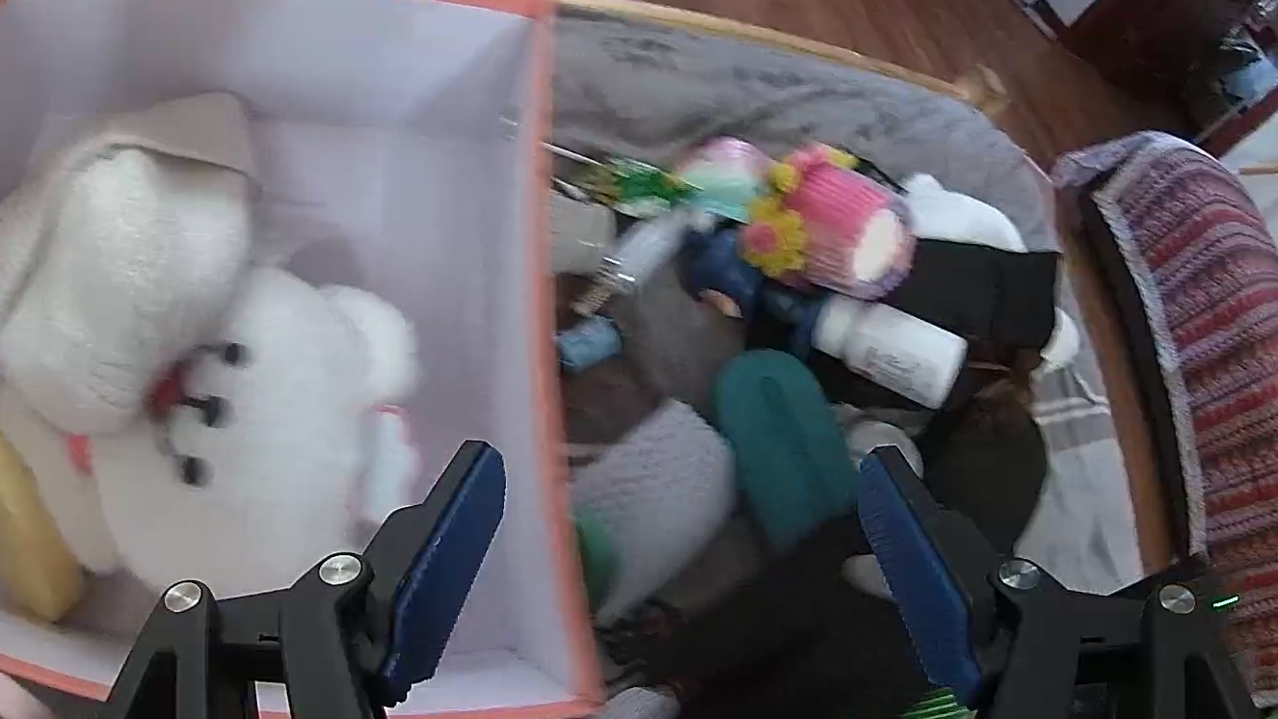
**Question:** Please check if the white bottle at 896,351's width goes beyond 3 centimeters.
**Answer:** yes

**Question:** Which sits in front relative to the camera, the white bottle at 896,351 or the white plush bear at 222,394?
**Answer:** Looks like the white plush bear.

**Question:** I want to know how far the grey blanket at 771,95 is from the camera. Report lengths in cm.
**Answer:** It's about 47.5 centimeters away.

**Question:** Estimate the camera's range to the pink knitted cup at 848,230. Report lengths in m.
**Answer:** It's about 0.302 meters away.

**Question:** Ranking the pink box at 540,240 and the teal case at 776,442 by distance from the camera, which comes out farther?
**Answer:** It would be the teal case.

